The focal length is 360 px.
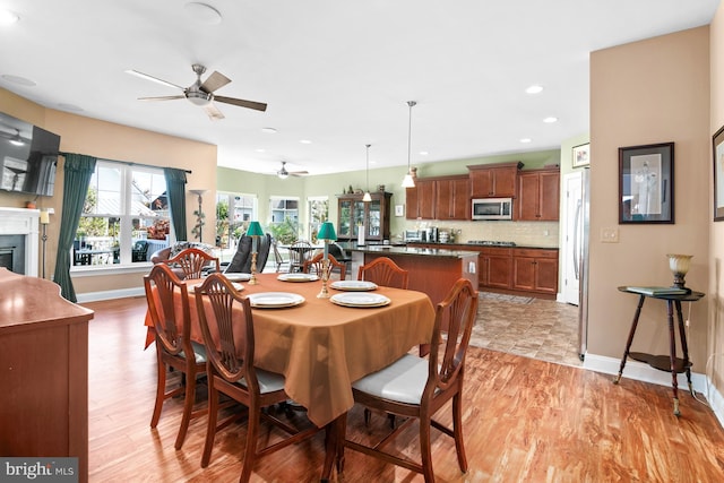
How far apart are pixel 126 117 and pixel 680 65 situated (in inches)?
244

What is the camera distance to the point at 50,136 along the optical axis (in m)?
4.56

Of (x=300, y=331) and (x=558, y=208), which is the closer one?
(x=300, y=331)

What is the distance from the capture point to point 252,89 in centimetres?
396

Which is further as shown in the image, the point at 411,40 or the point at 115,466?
the point at 411,40

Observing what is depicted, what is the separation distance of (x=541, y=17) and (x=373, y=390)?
2.76 meters

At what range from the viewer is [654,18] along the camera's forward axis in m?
2.57

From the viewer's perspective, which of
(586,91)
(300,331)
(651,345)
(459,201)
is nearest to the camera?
(300,331)

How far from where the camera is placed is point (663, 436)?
6.86 feet

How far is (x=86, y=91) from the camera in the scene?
4.09m

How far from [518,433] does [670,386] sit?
159 cm

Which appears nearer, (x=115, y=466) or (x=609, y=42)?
(x=115, y=466)

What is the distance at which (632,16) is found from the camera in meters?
2.55

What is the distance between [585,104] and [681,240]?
2.24 meters

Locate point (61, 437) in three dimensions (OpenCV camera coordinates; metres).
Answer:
(-0.90, 0.59, 1.08)

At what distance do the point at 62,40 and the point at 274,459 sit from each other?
11.9ft

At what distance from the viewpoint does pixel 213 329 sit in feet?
6.44

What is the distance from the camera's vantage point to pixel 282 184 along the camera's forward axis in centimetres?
993

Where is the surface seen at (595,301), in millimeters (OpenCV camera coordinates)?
(1987, 510, 3059)

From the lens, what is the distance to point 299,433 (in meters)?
1.81

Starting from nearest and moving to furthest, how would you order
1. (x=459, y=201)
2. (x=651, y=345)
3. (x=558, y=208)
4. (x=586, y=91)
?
1. (x=651, y=345)
2. (x=586, y=91)
3. (x=558, y=208)
4. (x=459, y=201)

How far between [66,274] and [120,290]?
0.83m

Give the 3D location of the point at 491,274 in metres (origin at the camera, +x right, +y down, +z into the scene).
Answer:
(2.39, 0.61, 6.64)
